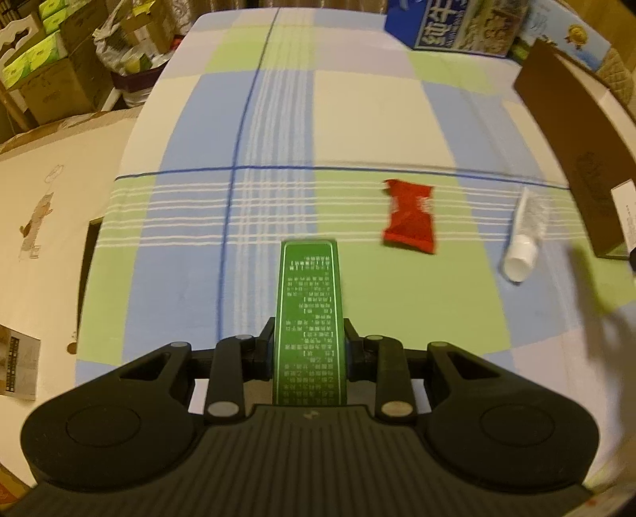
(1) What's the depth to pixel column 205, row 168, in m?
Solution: Depth: 0.251 m.
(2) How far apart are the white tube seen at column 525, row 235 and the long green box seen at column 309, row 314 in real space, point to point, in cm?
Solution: approx 22.0 cm
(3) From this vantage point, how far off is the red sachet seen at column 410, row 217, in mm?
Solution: The depth is 220 mm.
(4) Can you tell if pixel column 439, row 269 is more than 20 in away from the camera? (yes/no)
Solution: no
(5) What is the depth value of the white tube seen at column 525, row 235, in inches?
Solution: 8.7 in.
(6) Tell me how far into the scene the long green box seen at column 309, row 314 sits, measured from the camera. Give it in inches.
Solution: It's roughly 5.1 in from the lens.
